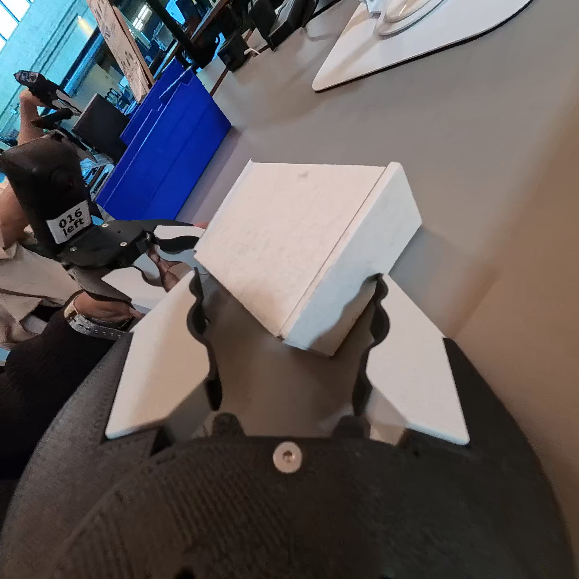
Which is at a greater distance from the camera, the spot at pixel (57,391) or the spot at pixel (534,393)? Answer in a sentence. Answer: The spot at pixel (57,391) is deeper.
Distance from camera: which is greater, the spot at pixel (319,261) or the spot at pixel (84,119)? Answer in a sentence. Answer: That's the spot at pixel (84,119).
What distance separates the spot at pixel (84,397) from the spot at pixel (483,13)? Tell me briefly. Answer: ~34.3 cm
